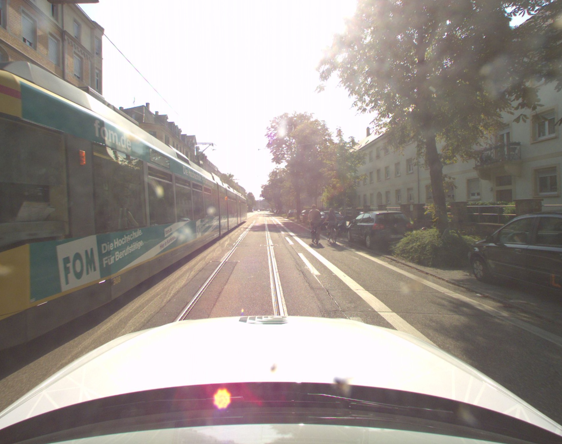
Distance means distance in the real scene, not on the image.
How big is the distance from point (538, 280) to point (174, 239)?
23.5ft

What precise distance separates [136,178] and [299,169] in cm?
2099

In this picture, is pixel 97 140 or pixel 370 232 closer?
pixel 97 140

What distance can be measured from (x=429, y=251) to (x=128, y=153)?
812 centimetres

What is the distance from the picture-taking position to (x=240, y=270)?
7436 mm

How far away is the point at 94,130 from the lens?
3878 millimetres

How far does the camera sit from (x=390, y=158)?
35.4m

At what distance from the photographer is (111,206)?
13.8 ft

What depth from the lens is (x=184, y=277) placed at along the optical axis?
6.63m

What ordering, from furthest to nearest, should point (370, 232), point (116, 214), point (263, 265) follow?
point (370, 232)
point (263, 265)
point (116, 214)

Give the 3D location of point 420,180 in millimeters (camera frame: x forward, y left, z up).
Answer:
(29069, -13289, 4024)

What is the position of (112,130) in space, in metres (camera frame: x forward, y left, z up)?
(4.30, 2.66, 1.42)

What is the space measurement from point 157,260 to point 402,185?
31327 millimetres

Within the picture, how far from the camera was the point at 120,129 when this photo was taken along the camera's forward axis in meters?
4.81

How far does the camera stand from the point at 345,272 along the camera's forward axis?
7.38 meters

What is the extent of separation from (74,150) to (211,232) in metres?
8.71

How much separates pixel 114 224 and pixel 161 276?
278cm

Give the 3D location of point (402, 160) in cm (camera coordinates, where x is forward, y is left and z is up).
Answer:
(3243, -1301, 662)

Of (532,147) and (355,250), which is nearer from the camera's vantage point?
(355,250)

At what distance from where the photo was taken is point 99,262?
395cm

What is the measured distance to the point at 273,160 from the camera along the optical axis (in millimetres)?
40993

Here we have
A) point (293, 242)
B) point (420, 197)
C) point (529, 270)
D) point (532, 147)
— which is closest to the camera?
point (529, 270)

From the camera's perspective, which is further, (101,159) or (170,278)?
(170,278)
